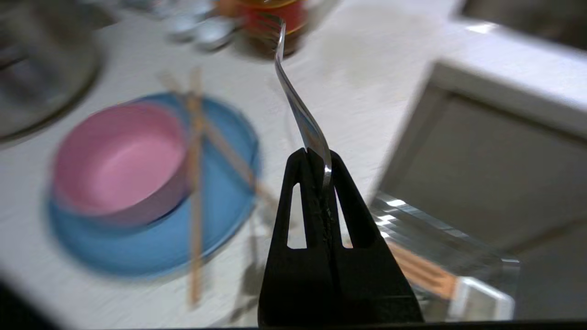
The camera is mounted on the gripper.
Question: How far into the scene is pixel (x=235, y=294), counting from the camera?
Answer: 10.0 in

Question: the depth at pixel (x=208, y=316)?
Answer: 9.7 in

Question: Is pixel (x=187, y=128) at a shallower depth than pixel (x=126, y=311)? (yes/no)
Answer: no

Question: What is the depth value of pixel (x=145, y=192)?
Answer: 11.9 in

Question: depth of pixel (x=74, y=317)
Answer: 9.7 in

